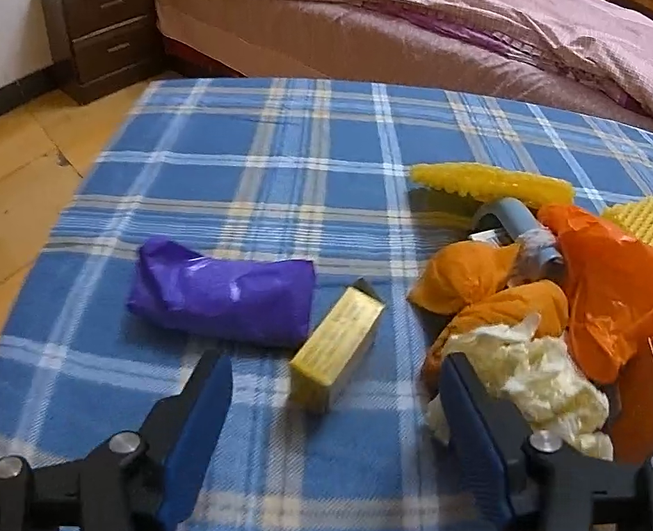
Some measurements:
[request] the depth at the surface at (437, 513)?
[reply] It's 13 cm away.
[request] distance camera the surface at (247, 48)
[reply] The surface at (247, 48) sits about 122 cm away.
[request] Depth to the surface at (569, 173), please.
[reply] 28 cm from the camera.
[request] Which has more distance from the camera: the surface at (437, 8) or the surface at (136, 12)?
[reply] The surface at (136, 12), by depth.
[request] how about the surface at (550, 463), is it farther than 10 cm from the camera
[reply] No.
